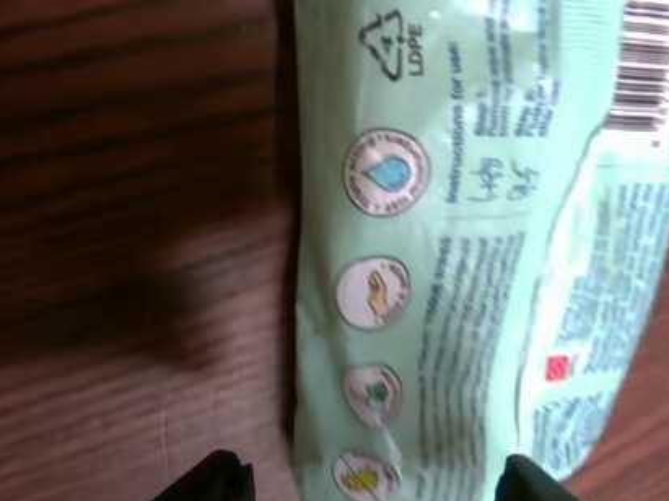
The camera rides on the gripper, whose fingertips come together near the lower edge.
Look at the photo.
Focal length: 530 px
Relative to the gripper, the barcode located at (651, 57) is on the right.
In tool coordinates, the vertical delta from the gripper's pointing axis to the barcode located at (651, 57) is 2.7in up.
